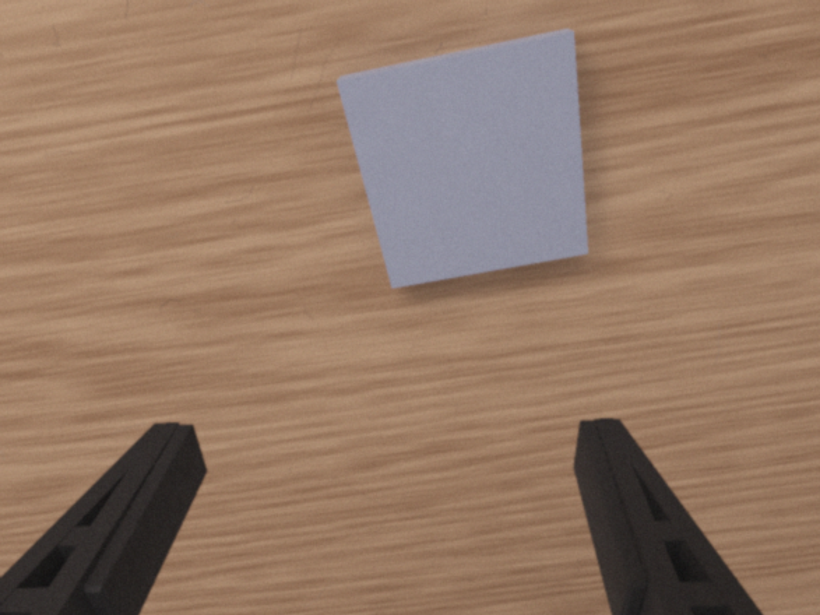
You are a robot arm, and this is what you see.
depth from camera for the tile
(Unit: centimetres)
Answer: Roughly 17.1cm
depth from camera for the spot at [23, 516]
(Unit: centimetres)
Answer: Roughly 25.9cm
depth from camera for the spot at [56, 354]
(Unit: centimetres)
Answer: Roughly 21.5cm
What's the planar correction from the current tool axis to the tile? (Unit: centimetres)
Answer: 1.8cm right and 2.0cm up
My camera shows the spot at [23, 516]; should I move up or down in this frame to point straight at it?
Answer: Down
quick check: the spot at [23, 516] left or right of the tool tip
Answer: Left
